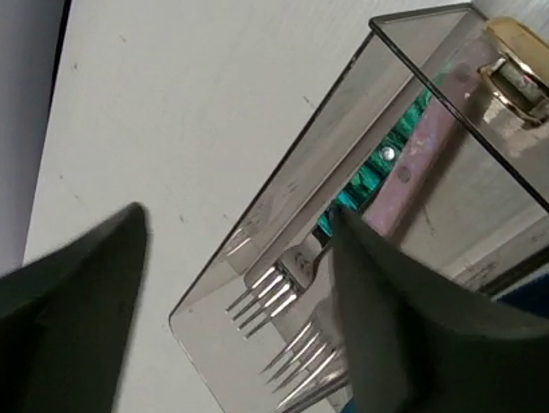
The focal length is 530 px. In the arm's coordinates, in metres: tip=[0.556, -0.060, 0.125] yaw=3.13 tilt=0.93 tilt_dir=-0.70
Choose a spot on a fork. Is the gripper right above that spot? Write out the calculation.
Fork: pixel (275, 290)
Spot straight below the gripper: (431, 136)
Gap right in the image ~ -0.090 m
Gap up in the image ~ -0.121 m
Image right, in the arm's axes = (cos(yaw), sin(yaw)) = (cos(3.13), sin(3.13)) = (-1.000, 0.012)
Image up, in the arm's axes = (-sin(yaw), cos(yaw)) = (-0.012, -1.000)
Move = gap right * image right + gap up * image up = -0.090 * (-1.000, 0.012) + (-0.121) * (-0.012, -1.000) = (0.091, 0.120) m
Goal = tip + move = (0.556, -0.060) + (0.091, 0.120) = (0.647, 0.060) m
Length of the move = sqrt(0.091**2 + 0.120**2) = 0.151 m
Lined up (within 0.02 m)? 0.151 >= 0.02, so no
